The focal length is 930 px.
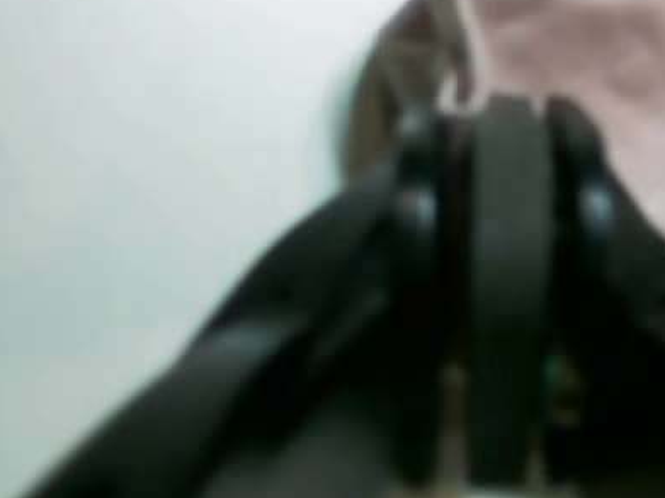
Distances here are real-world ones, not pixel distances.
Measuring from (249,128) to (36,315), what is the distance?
0.131 ft

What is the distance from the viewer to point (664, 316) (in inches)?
3.15

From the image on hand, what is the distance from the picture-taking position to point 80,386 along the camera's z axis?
0.137 m

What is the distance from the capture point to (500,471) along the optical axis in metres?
0.101

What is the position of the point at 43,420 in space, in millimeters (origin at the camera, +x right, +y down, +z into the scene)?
(-39, 23, 136)

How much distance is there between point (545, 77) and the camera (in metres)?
0.137

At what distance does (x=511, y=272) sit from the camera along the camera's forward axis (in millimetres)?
95

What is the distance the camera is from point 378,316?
90 millimetres

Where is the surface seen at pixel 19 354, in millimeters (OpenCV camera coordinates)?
(-42, 14, 136)

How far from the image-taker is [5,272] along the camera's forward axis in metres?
0.137

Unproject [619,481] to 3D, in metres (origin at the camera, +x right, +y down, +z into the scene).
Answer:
(0.028, 0.023, 0.088)

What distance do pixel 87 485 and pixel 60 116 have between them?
0.083 meters

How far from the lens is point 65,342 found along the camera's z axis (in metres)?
0.137

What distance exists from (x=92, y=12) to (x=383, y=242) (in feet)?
0.229

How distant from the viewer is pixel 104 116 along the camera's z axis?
0.461 ft
